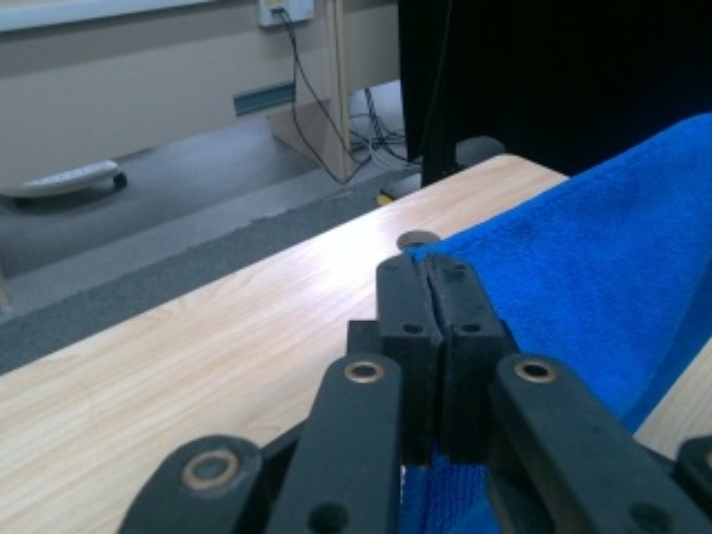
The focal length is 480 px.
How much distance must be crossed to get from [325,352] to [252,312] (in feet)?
0.287

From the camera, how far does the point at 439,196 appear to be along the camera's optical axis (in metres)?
0.597

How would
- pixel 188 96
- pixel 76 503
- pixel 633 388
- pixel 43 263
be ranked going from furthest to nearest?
pixel 43 263, pixel 188 96, pixel 76 503, pixel 633 388

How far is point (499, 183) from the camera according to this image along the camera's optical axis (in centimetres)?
61.7

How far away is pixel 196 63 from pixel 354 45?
549mm

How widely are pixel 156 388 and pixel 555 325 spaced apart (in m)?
0.324

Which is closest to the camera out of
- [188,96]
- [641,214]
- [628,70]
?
[641,214]

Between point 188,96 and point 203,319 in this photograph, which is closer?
point 203,319

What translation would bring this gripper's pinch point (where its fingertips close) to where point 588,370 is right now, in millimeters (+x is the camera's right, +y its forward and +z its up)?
(69, 55, -29)

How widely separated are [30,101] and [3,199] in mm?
806

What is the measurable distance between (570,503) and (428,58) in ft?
5.253

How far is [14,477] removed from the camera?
333 mm

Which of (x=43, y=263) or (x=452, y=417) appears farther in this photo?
(x=43, y=263)

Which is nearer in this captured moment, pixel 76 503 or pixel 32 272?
pixel 76 503

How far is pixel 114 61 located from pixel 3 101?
269mm

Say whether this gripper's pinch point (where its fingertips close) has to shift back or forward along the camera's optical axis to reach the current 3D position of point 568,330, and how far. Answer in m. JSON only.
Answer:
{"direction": "forward", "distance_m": 0.057}

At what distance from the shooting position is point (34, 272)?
1.459 metres

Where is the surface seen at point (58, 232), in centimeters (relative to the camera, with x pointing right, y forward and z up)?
(-98.0, 162.0, 11.4)

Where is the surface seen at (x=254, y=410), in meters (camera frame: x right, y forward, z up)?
(-0.076, 0.366, -0.108)

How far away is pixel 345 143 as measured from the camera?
5.837 feet

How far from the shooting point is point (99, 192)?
1.817 m

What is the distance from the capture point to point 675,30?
1.085 meters

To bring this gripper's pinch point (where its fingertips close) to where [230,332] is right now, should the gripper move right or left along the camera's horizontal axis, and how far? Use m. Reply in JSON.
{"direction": "left", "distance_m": 0.124}

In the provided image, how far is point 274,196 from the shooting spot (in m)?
1.756

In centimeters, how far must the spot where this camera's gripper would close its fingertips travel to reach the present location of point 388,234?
42.9

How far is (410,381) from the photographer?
3.14 inches

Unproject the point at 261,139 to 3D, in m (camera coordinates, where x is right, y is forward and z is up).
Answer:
(-0.415, 2.143, 0.564)
